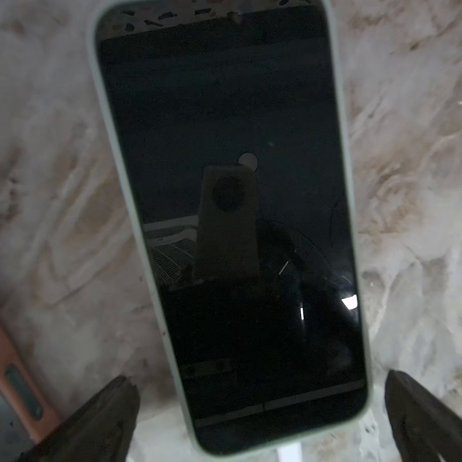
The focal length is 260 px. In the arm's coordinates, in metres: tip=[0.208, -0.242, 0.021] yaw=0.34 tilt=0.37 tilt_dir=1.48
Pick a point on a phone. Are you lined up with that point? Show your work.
Phone: pixel (217, 82)
Where the gripper would land: (261, 384)
Gap right in the picture ≈ -0.014 m
Gap up in the picture ≈ 0.096 m
Picture right, in the arm's axes = (cos(yaw), sin(yaw)) = (cos(0.34), sin(0.34)) = (0.943, 0.333)
Picture up, in the arm's axes = (-sin(yaw), cos(yaw)) = (-0.333, 0.943)
Move = gap right * picture right + gap up * picture up = -0.014 * (0.943, 0.333) + 0.096 * (-0.333, 0.943) = (-0.045, 0.086) m
Goal = tip + move = (0.208, -0.242) + (-0.045, 0.086) = (0.163, -0.156) m
Distance to move = sqrt((-0.045)^2 + 0.086^2) = 0.097 m
Lined up (within 0.02 m)? 0.097 >= 0.02, so no
